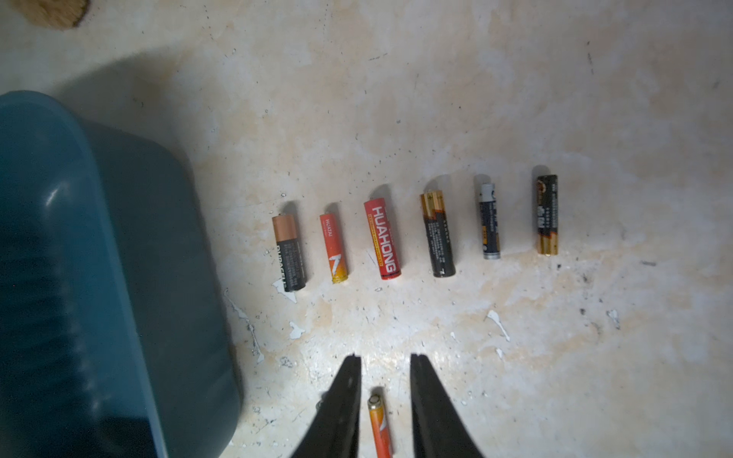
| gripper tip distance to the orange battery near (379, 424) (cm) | 10.2 |
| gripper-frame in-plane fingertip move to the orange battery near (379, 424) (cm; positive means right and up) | [-0.1, -9.6] |
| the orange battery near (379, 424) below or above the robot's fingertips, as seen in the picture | below |
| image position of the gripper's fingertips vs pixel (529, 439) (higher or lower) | higher |
